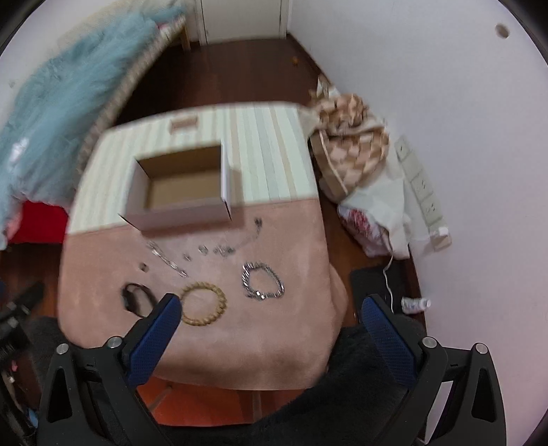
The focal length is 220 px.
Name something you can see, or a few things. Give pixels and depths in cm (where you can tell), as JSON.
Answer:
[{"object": "black band", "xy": [134, 299]}, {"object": "open cardboard box", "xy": [182, 191], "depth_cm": 38.4}, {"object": "silver chain bracelet", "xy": [262, 285]}, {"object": "wooden bead bracelet", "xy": [203, 303]}]

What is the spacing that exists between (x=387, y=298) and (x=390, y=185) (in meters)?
0.43

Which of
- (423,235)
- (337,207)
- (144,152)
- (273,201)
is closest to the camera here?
(273,201)

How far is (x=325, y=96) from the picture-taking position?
876mm

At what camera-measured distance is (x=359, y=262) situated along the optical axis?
79.9 cm

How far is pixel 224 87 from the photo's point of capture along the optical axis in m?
1.25

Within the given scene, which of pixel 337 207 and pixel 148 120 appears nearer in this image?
pixel 148 120

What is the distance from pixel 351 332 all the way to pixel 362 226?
17.03 inches

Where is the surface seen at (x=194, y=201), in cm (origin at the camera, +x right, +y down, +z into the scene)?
(-14.4, -4.0, 37.6)

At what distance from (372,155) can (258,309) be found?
0.67 metres

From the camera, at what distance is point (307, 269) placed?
13.30 inches

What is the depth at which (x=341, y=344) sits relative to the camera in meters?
0.31

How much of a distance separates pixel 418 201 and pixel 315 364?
0.67 meters

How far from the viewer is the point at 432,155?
0.55m

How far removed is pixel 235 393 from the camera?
1.884 feet

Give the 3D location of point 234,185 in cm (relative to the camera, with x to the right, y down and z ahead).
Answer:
(-7.2, -7.0, 39.6)

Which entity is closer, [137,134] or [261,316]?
[261,316]

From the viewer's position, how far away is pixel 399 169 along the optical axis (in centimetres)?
72.9
